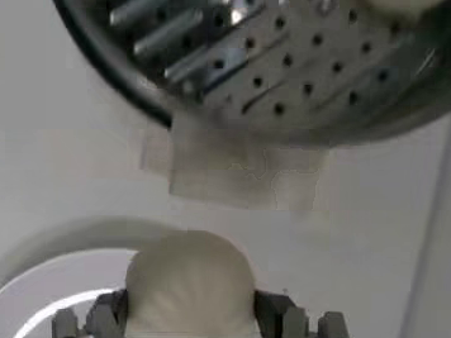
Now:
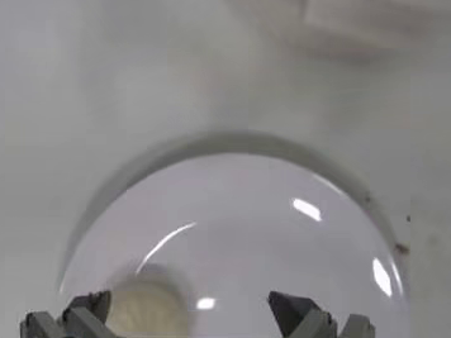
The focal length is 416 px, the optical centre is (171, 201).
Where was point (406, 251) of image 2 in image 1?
hidden
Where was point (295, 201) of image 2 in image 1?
hidden
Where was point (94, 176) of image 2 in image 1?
out of view
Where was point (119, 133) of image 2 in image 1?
[6, 219]
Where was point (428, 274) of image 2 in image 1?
out of view
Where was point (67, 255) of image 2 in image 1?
out of view
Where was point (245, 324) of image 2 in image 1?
out of view
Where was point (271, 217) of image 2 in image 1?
hidden
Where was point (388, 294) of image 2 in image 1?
out of view
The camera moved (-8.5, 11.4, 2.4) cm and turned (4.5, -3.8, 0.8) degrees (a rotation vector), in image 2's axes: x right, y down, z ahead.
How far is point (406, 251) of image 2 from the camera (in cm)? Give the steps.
Same point in image 1: hidden, so can't triangulate
Depth ≈ 39.8 cm
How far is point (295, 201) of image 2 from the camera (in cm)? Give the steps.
Same point in image 1: hidden, so can't triangulate
Depth ≈ 37.3 cm
